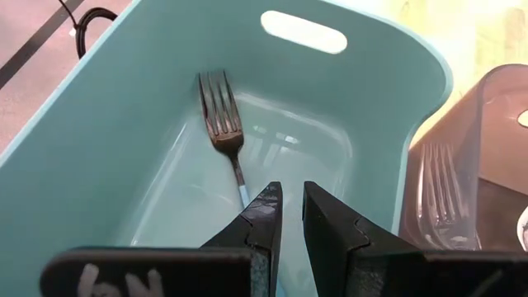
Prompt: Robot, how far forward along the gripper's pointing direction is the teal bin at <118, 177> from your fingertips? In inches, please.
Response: ~0.7 inches

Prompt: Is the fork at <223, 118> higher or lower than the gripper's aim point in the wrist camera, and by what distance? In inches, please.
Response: up 0.7 inches

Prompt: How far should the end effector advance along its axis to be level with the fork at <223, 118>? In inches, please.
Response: ~2.6 inches

